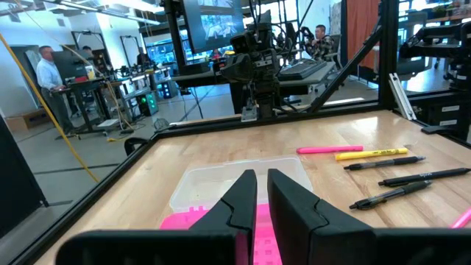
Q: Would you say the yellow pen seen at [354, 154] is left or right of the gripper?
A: right
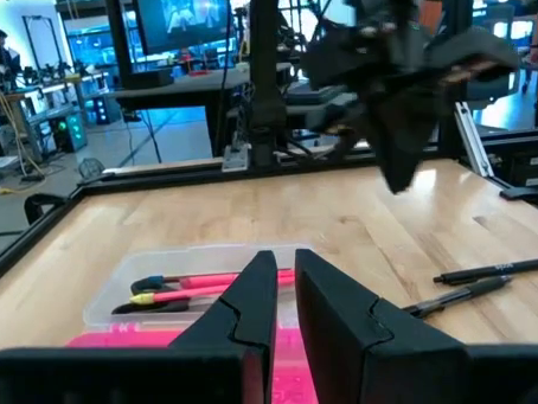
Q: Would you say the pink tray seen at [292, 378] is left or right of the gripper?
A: right
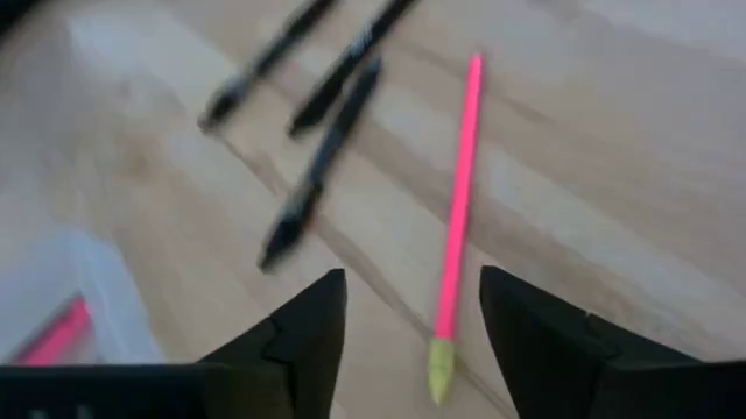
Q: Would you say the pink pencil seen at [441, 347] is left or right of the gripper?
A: right
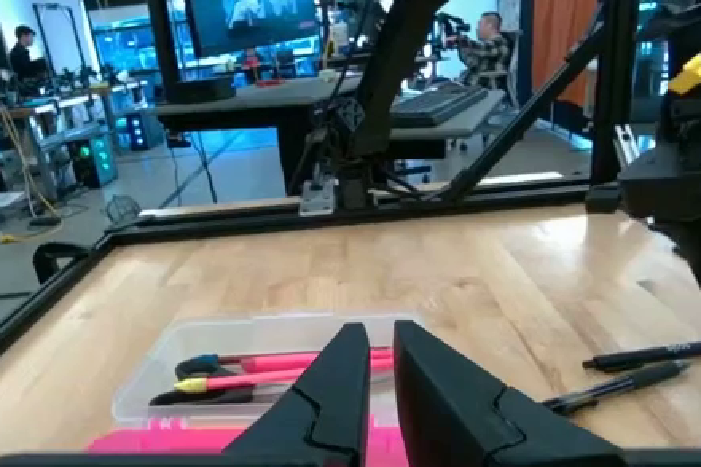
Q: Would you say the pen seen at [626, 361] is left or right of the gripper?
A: right
